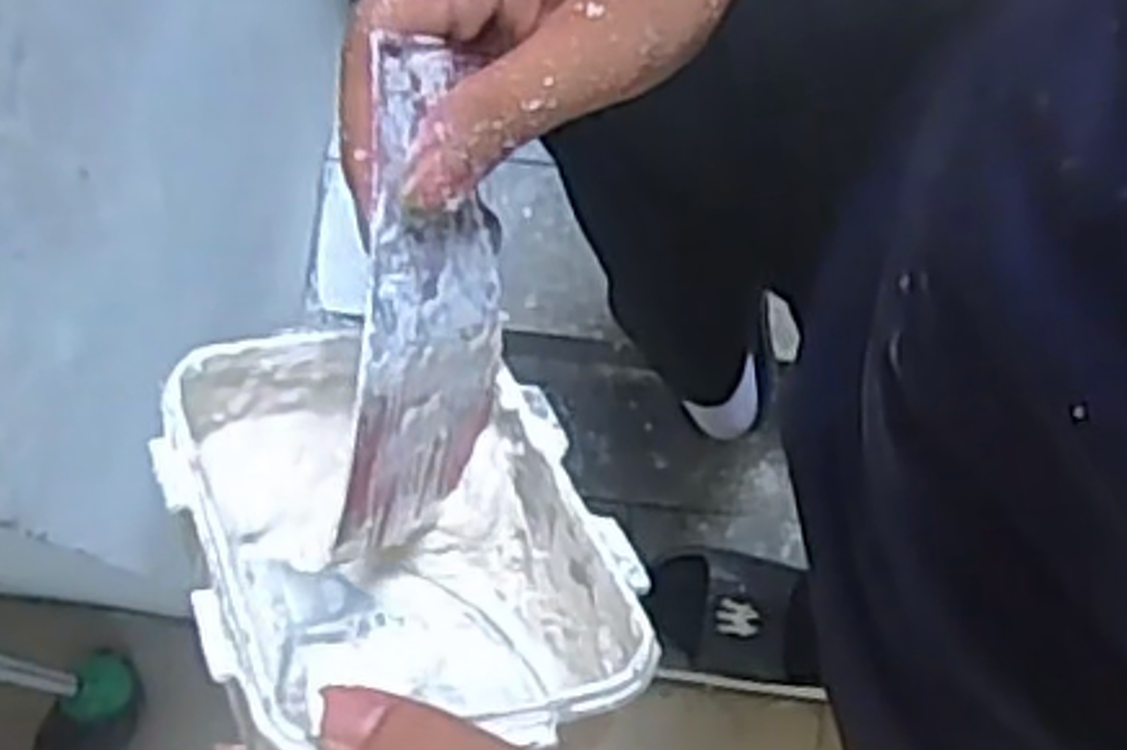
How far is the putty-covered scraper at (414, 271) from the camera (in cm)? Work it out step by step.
Edges: (439, 40), (396, 555)
Physical size ≈ 12.9 cm
Apparent size = √((439 - 396)² + (555 - 40)²) = 517 px
Focal length ≈ 1470 px
Depth = focal length × physical size / apparent size = 1470 × 12.9 / 517 = 36.7 cm
